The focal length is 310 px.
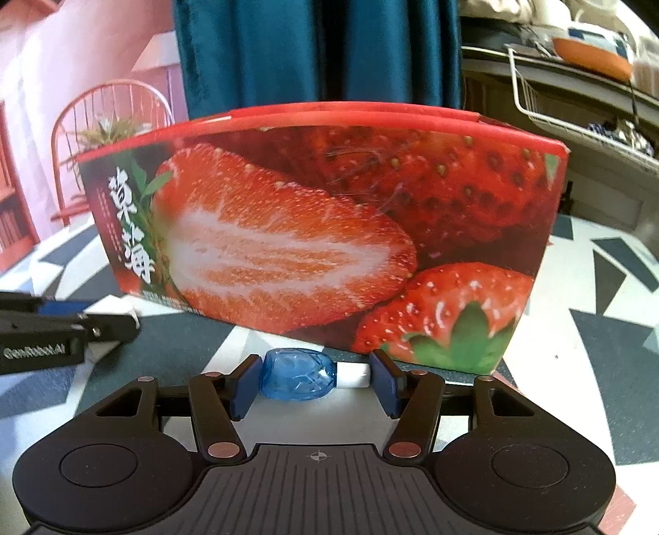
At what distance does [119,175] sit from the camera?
0.526 feet

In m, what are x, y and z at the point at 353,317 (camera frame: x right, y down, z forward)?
(0.020, 0.016, 0.159)

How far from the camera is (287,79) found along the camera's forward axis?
394 mm

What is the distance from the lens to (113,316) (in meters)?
0.161

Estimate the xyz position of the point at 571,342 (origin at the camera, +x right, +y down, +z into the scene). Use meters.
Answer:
(0.182, 0.039, 0.160)

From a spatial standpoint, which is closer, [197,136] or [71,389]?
[197,136]

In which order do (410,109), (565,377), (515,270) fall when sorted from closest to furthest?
(515,270) → (565,377) → (410,109)

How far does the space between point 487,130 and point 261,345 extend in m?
0.166

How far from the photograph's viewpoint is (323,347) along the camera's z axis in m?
0.179

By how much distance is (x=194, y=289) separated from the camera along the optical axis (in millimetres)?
192

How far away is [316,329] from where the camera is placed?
0.173 metres

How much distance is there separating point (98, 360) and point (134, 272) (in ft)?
0.246

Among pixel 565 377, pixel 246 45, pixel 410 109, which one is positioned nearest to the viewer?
pixel 565 377

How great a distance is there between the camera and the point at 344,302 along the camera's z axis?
0.154m

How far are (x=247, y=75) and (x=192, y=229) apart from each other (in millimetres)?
388

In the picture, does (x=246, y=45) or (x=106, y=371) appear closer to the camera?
(x=106, y=371)

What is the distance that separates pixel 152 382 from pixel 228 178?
98mm

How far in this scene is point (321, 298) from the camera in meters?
0.159

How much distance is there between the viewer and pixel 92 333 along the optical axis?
0.135 m

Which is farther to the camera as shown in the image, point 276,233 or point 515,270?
point 276,233

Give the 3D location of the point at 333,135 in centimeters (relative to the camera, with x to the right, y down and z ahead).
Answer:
(0.7, -5.9, 10.9)

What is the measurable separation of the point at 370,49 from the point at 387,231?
39.5cm

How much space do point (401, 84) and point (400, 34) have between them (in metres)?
0.082
